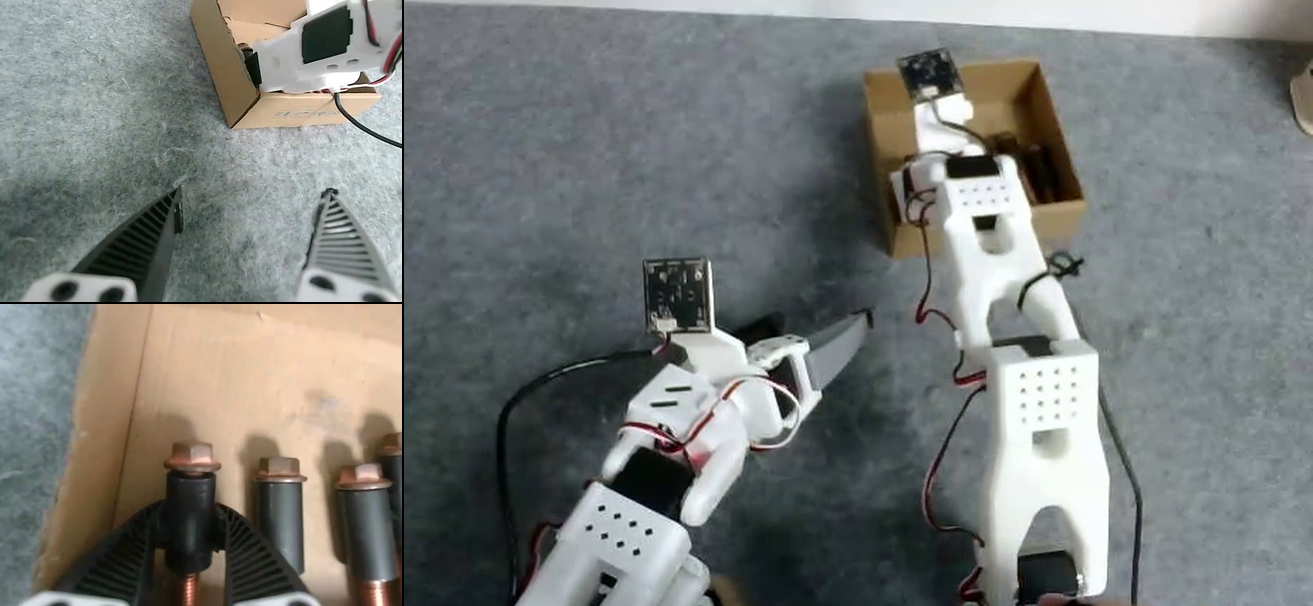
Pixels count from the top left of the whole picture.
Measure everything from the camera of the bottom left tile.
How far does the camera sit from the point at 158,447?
12.9 cm

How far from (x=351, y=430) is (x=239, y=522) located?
6.9 centimetres

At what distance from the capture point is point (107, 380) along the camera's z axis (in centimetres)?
10.0

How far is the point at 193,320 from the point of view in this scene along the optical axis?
13.5cm

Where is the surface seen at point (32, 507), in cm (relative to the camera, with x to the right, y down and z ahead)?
(-6.9, 2.2, 12.5)

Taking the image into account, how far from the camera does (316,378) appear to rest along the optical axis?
13.5 centimetres

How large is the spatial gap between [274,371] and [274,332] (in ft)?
0.059

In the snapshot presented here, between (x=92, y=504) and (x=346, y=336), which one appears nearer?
(x=92, y=504)

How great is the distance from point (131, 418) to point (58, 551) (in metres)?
0.065

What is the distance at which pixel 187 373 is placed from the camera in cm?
13.3

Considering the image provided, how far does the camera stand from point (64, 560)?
0.083 meters

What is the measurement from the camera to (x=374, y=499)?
114mm

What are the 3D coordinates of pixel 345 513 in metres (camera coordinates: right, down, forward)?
(0.058, 0.023, 0.119)

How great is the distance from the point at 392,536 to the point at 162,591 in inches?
3.60

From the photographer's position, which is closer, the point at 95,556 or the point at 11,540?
the point at 95,556

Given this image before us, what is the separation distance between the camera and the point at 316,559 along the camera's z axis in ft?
0.418

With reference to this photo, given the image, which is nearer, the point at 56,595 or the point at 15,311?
the point at 56,595
